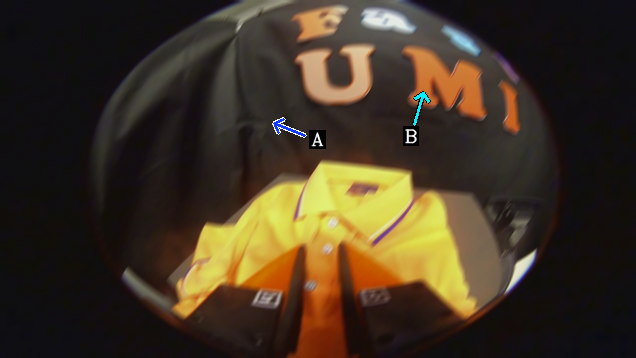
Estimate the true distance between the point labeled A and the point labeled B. About 0.720 m apart.
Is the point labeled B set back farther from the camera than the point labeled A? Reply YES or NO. NO.
